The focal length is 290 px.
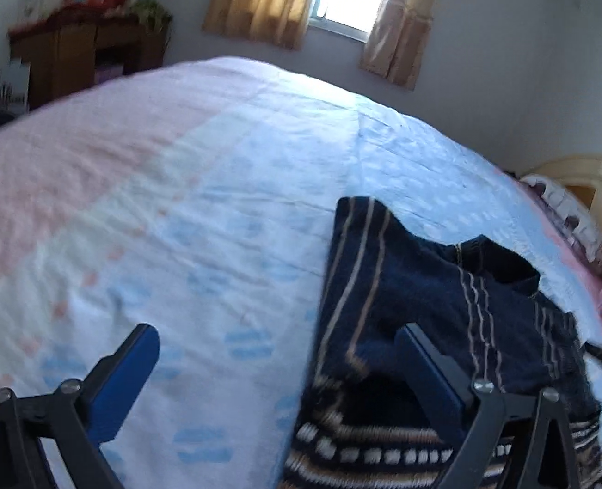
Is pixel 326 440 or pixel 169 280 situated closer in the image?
pixel 326 440

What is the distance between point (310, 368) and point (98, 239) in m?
0.176

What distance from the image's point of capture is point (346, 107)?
67.3 centimetres

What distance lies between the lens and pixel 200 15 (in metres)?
1.636

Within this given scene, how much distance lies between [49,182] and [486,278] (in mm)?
464

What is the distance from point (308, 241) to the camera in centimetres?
24.9

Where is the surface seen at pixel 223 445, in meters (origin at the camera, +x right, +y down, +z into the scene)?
(-0.036, 0.100, 0.110)

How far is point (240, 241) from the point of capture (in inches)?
8.79

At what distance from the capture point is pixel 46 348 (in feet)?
0.334

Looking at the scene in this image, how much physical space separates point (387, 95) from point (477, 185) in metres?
1.565

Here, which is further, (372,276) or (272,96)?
(272,96)

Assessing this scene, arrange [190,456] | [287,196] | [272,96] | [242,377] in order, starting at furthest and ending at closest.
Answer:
[272,96]
[287,196]
[242,377]
[190,456]

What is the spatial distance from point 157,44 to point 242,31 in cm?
65.3

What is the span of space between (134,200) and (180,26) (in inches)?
98.52

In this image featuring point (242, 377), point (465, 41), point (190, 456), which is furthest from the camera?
point (465, 41)

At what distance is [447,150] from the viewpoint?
791 mm

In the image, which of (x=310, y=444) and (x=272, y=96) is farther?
(x=272, y=96)

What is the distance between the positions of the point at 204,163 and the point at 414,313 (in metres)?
0.257

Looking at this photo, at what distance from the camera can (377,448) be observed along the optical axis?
12.1 centimetres

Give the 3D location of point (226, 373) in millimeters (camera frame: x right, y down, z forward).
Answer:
(-40, 72, 142)

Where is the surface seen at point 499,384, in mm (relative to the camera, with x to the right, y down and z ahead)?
(158, 108, 160)

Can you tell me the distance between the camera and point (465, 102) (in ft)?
5.528

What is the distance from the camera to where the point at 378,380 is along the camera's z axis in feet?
0.455
